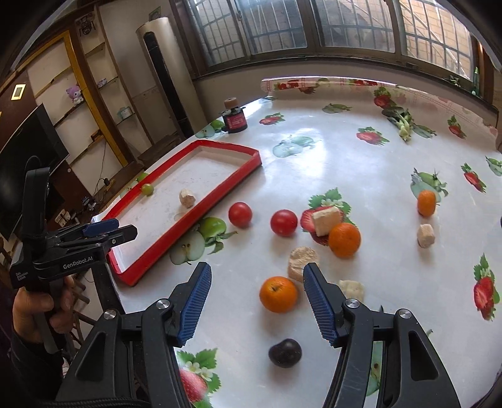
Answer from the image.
Along the camera axes (x right, y down, z forward), how far is the beige corn-like chunk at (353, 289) from the camera in each direction? Give signed values in centimetres.

(8.5, 6.5, 14.6)

